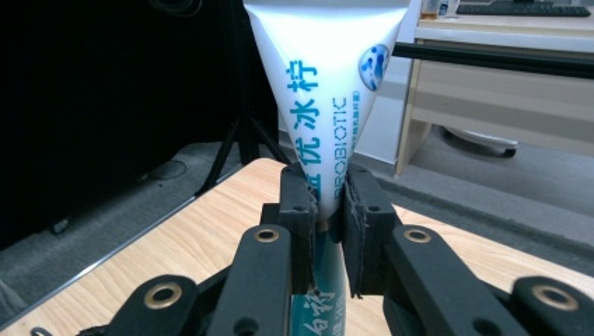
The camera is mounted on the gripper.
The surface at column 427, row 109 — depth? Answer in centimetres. Roughly 133.9 cm from the viewpoint.
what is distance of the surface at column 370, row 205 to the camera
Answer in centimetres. The depth is 7.8 cm.
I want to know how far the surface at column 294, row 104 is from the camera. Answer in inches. About 3.1 in from the camera.
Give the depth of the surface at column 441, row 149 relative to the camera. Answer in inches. It's roughly 69.5 in from the lens.
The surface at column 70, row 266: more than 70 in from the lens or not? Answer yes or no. no
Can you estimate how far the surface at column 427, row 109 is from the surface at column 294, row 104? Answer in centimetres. About 141.1 cm.
